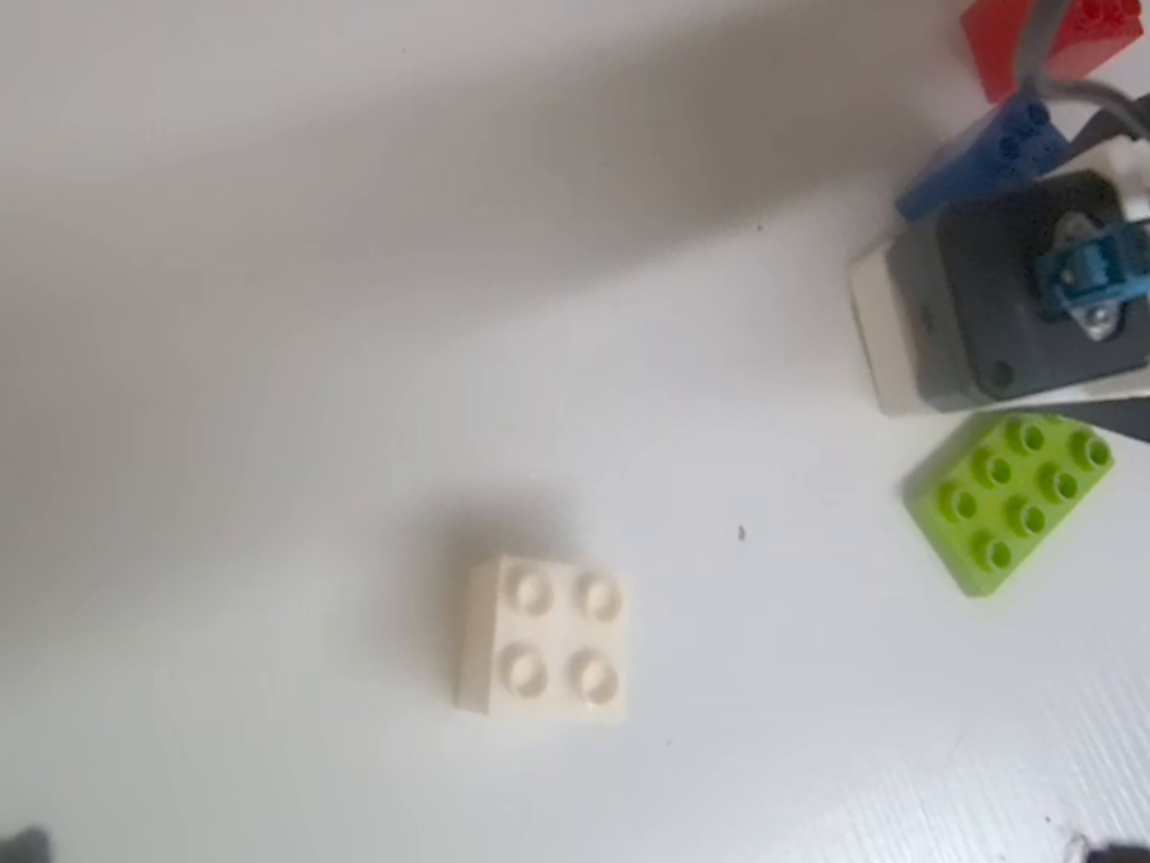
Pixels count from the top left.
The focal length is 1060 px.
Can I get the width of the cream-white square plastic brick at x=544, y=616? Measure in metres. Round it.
Just about 0.04 m.
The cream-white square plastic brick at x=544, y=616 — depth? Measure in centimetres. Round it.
23 cm.
